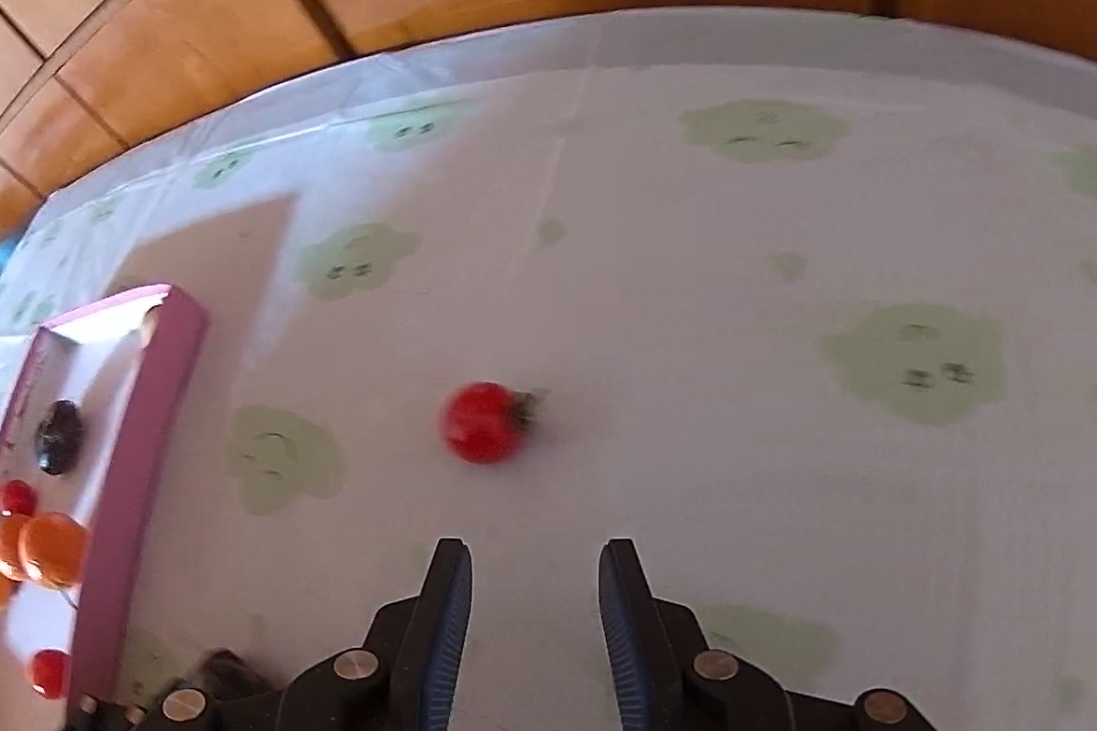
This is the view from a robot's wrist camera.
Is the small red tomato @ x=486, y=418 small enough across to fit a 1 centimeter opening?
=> Nope.
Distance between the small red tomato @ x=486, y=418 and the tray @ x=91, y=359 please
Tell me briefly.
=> The distance separating the small red tomato @ x=486, y=418 and the tray @ x=91, y=359 is roughly 30.8 centimeters.
